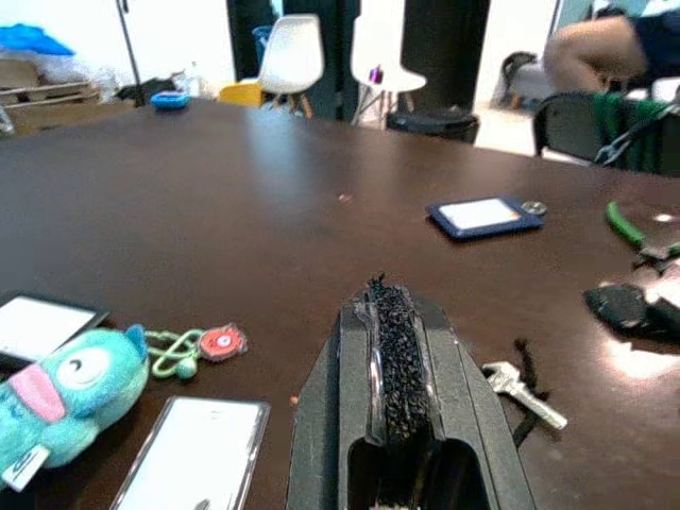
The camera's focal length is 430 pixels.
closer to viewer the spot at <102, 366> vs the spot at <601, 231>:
The spot at <102, 366>.
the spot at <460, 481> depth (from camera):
6.7 cm.
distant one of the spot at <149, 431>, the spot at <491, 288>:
The spot at <491, 288>.
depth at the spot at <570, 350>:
26.7 cm.
